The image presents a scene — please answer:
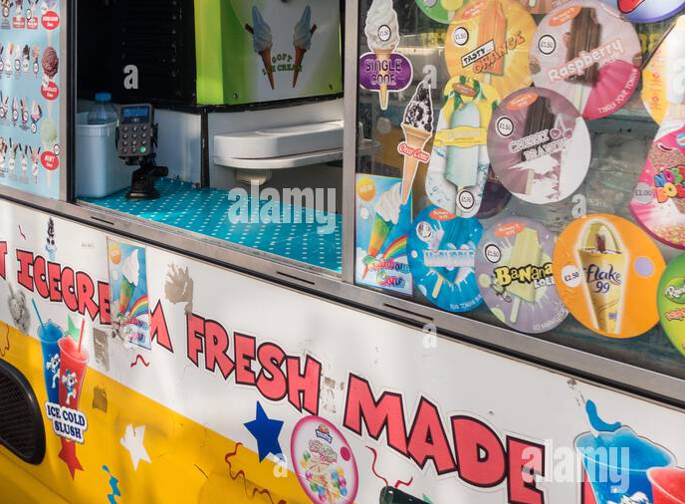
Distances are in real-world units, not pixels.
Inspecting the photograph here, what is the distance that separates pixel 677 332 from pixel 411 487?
1.90 feet

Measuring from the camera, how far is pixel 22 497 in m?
2.97

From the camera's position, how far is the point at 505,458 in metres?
1.69

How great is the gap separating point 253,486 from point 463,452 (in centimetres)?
58

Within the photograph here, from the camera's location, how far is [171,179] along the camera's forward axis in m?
3.15

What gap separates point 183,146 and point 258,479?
1.31m

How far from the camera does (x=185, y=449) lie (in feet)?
7.68

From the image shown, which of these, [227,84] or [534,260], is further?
[227,84]

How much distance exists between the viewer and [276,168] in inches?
124

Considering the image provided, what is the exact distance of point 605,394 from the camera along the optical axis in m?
1.55

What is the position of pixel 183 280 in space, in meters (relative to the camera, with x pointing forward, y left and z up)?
(2.32, 0.35, -0.06)

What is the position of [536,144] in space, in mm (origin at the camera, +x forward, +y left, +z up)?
(1616, -290, 161)

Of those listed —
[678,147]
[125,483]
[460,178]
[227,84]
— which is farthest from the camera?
[227,84]

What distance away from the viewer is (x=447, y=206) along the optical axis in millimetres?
1746

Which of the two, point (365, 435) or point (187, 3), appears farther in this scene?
point (187, 3)

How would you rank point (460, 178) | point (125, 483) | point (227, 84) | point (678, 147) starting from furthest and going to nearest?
point (227, 84) → point (125, 483) → point (460, 178) → point (678, 147)

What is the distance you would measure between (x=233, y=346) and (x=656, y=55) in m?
1.08

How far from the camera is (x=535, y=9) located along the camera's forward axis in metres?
1.60

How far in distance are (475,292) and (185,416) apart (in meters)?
0.89

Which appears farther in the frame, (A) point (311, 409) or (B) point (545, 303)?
(A) point (311, 409)

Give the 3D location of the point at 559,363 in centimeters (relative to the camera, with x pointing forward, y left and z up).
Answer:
(160, -32, -17)

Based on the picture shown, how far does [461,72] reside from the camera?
5.61 feet

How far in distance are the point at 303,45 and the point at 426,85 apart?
72.5 inches
